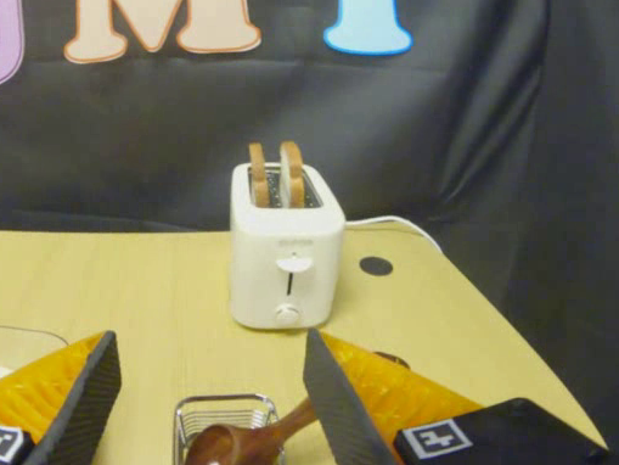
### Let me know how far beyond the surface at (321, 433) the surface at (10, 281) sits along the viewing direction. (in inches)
4.7 inches

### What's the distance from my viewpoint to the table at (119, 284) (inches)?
20.3 inches

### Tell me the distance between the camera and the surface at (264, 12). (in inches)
24.0 inches

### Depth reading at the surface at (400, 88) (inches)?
27.7 inches

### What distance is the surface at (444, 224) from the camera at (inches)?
33.6 inches

